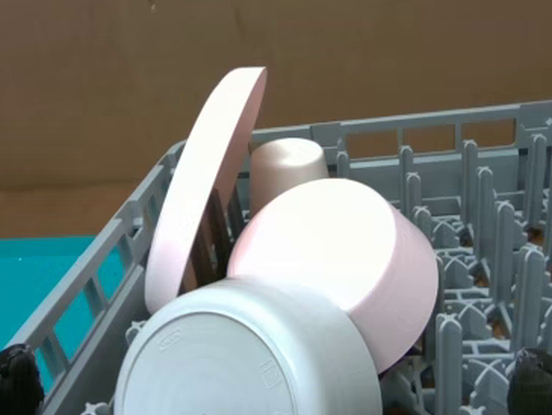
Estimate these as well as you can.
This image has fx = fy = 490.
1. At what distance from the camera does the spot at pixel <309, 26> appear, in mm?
roughly 547mm
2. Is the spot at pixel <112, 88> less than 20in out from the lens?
no
